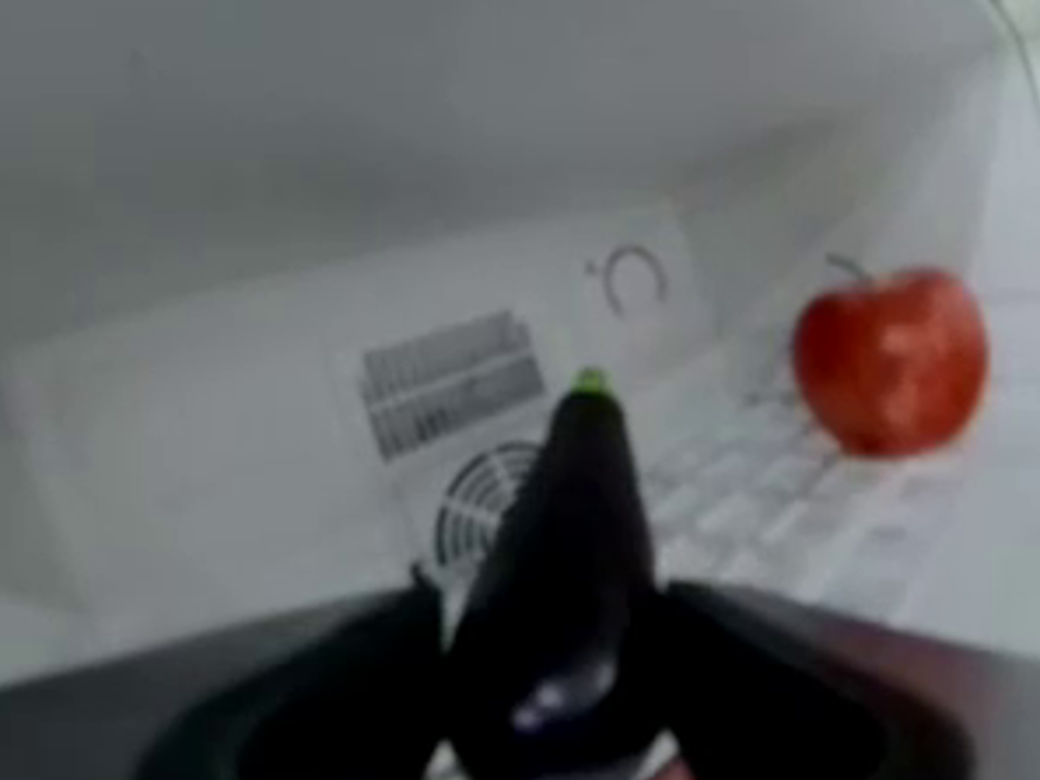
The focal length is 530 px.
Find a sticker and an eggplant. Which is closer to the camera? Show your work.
Sticker: pixel (453, 386), depth ≈ 23.6 cm
Eggplant: pixel (558, 578), depth ≈ 9.4 cm
Compare the depths: 9.4 < 23.6
Answer: eggplant
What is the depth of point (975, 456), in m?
0.17
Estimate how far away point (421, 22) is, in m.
0.07
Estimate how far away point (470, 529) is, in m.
0.22
